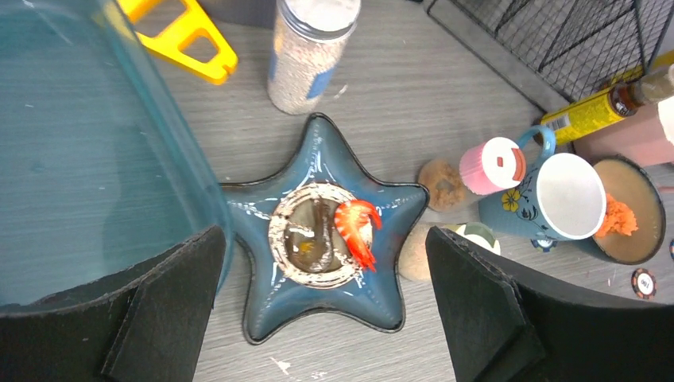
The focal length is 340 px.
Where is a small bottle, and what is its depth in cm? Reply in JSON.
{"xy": [499, 166], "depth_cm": 29.9}
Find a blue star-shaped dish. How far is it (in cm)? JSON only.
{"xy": [288, 294], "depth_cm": 32.4}
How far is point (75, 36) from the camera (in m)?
0.326
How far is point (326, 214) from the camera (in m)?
0.347
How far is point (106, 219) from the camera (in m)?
0.309
